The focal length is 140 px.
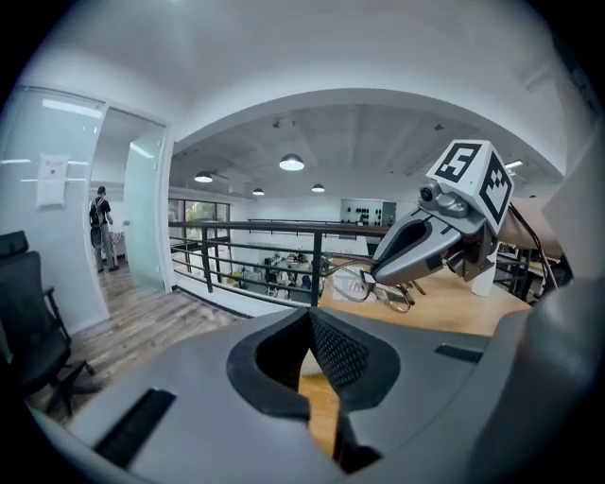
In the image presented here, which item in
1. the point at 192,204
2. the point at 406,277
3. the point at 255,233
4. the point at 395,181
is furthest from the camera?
the point at 255,233

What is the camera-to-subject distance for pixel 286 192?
21.948ft

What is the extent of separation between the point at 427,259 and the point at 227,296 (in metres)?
1.956

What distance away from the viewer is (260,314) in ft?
4.389

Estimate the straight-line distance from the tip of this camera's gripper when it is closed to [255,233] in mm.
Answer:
7928

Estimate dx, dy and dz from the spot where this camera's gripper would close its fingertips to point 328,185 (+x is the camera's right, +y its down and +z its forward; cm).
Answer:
(112.4, -255.3, 615.4)

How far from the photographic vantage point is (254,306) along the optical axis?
1452 mm

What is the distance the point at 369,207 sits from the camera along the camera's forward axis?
720.1cm

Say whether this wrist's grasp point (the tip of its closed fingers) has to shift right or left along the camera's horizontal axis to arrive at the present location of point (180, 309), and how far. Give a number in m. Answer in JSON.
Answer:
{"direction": "left", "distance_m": 1.465}

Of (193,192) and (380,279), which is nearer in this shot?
(380,279)

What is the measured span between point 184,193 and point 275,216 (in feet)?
13.871

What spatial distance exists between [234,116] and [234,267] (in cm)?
683.8

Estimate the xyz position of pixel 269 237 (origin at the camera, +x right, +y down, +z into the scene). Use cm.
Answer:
(-180.7, -11.5, 743.3)

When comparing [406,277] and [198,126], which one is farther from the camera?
[198,126]

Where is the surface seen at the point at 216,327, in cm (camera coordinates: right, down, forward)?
(-86.4, 87.4, 115.4)

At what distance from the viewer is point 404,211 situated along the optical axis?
6264 millimetres

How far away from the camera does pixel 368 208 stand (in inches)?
284.30

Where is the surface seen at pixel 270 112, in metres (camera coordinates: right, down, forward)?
(-0.331, -1.276, 1.128)

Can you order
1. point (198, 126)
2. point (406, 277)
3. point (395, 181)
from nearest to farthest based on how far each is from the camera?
point (406, 277)
point (198, 126)
point (395, 181)

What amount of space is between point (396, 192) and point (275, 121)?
5732mm

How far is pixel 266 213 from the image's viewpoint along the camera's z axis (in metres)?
7.256

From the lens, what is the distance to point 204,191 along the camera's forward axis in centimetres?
454.8

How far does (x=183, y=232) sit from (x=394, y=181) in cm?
920.5

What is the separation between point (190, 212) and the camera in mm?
4796

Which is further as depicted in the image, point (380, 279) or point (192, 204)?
point (192, 204)

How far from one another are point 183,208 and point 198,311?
5.062 meters

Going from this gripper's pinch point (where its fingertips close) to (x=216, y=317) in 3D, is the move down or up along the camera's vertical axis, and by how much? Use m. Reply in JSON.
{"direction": "down", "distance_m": 0.792}
